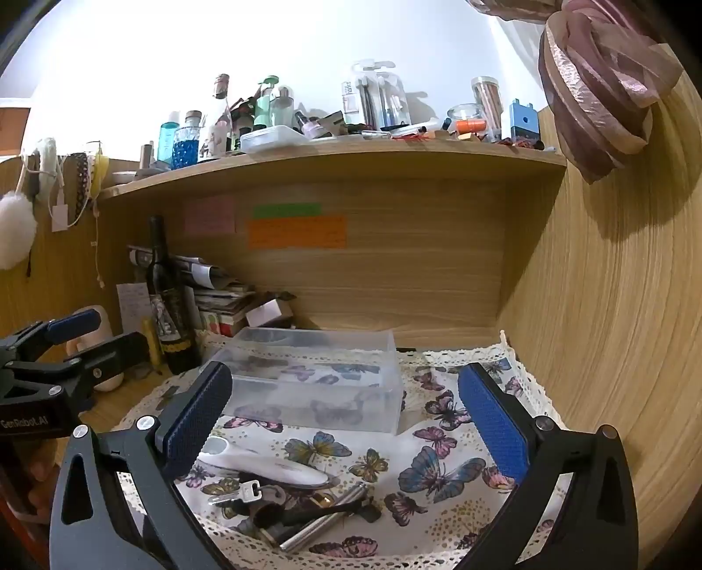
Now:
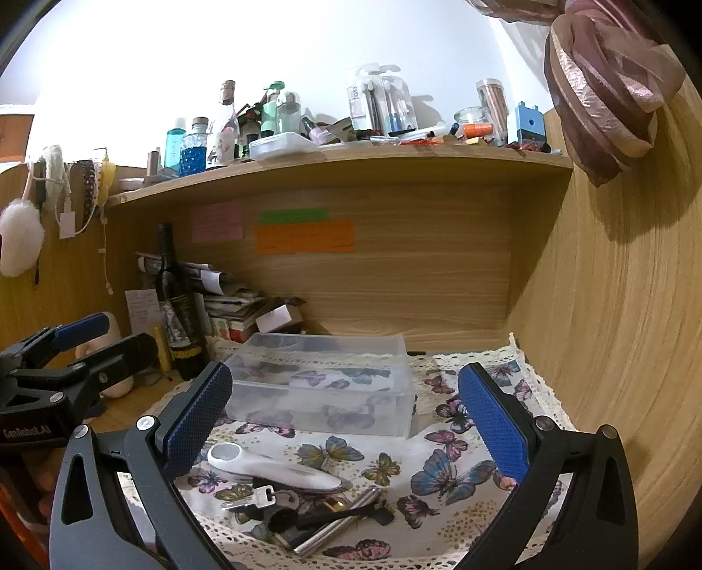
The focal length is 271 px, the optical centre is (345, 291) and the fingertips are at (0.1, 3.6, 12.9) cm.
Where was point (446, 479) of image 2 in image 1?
[434, 476]
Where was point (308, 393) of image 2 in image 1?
[297, 388]
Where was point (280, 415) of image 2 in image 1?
[269, 409]
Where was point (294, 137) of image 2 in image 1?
[286, 131]
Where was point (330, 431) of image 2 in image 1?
[318, 427]
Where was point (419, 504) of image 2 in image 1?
[407, 502]
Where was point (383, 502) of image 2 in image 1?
[370, 499]
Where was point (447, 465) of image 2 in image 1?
[436, 462]
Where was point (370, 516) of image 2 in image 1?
[357, 513]
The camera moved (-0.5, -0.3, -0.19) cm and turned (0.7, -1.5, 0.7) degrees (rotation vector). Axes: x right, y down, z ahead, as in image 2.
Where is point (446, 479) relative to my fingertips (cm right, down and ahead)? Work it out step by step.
In image 1: (434, 476)
Lens distortion: too large to triangulate
Depth by eye ≈ 22.6 cm
Right of the camera ≈ 11.0 cm
Down from the camera ≈ 20.4 cm
Offset = (right, down, depth) − fingertips = (11.0, 20.4, 22.6) − (0.1, 3.6, 12.9) = (10.9, 16.8, 9.7) cm
Would closing now pinch that exact spot? no
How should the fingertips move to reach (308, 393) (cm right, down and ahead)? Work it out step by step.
In image 1: (297, 388)
Lens distortion: small
Corrected for the turn = (297, 388) rotated by (-0.7, 1.5, -0.7) degrees = (305, 392)
Shift in x = 305 − 308 = -3 px, too small to triangulate
Depth by eye ≈ 30.0 cm
Right of the camera ≈ -4.3 cm
Down from the camera ≈ 12.1 cm
Offset = (right, down, depth) − fingertips = (-4.3, 12.1, 30.0) − (0.1, 3.6, 12.9) = (-4.4, 8.5, 17.1) cm
Would closing now pinch that exact spot? no
